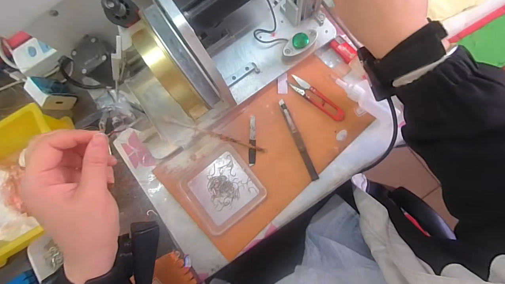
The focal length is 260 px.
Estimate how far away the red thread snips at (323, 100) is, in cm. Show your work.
Edges: (291, 75), (345, 115)
True size parallel to the image plane ~ 10.7 cm
Size in pixels = sqrt((345 - 291)**2 + (115 - 75)**2) = 67 px
Depth = focal length * true size / size in pixels = 260 * 10.7 / 67 = 41.5 cm
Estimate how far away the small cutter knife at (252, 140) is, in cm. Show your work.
Edges: (252, 115), (252, 165)
True size parallel to the image plane ~ 8.1 cm
Size in pixels = 165 - 115 = 50 px
Depth = focal length * true size / size in pixels = 260 * 8.1 / 50 = 42.1 cm
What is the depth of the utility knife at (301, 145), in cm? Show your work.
Edges: (280, 99), (315, 180)
True size parallel to the image plane ~ 13.8 cm
Size in pixels = sqrt((315 - 280)**2 + (180 - 99)**2) = 88 px
Depth = focal length * true size / size in pixels = 260 * 13.8 / 88 = 40.8 cm
